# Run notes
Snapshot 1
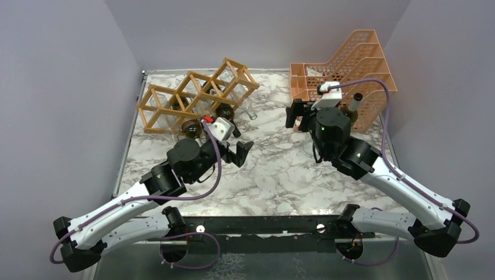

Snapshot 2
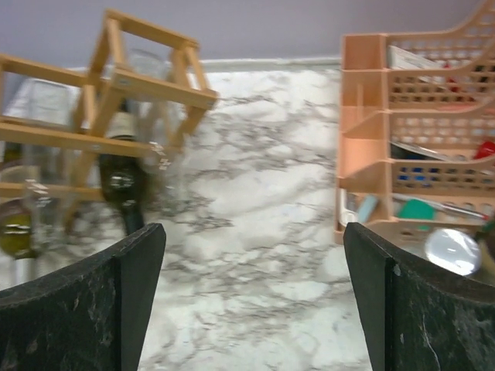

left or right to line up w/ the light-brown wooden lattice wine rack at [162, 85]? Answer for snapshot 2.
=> left
